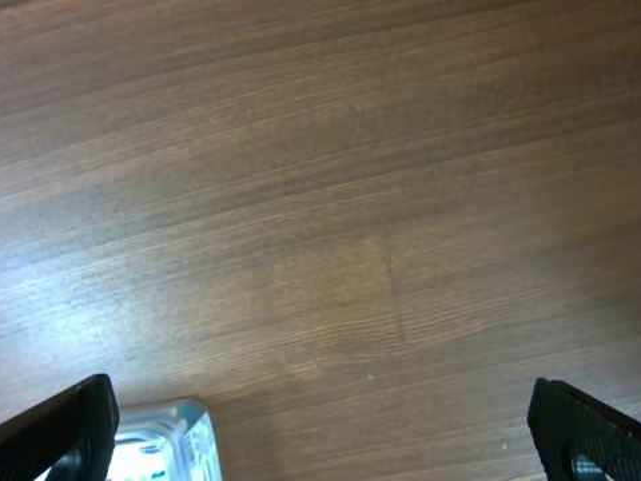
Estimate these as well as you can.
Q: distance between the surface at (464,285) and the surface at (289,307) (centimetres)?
14.5 cm

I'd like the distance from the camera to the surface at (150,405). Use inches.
14.2 in

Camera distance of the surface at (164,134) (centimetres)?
37.5 cm

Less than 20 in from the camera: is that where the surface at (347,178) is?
yes

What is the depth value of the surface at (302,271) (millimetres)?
360 mm

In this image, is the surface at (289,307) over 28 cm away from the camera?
yes

